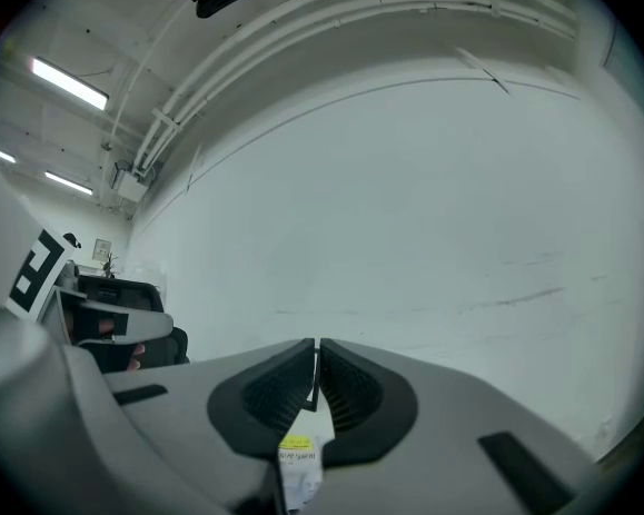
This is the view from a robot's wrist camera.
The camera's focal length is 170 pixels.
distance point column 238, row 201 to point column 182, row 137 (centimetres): 282.2
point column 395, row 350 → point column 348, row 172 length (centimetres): 65.5
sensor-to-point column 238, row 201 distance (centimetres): 88.7
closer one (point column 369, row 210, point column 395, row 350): point column 395, row 350
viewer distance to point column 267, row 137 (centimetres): 93.8
